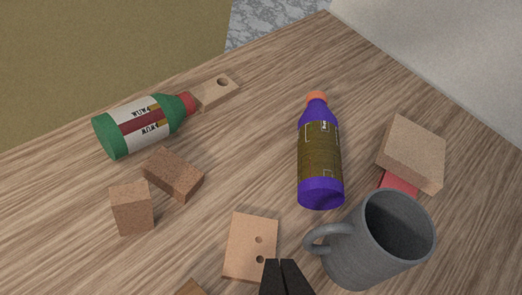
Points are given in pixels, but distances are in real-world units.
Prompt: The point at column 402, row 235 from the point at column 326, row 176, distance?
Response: ~3.8 inches

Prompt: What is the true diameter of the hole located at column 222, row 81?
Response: ~0.7 inches

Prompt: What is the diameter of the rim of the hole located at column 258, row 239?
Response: ~0.3 inches

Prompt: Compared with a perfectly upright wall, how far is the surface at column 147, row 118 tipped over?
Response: ~58 deg

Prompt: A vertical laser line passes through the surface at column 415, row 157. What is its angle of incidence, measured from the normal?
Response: ~10 deg

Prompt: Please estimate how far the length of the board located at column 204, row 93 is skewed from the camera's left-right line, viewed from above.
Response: ~46 deg

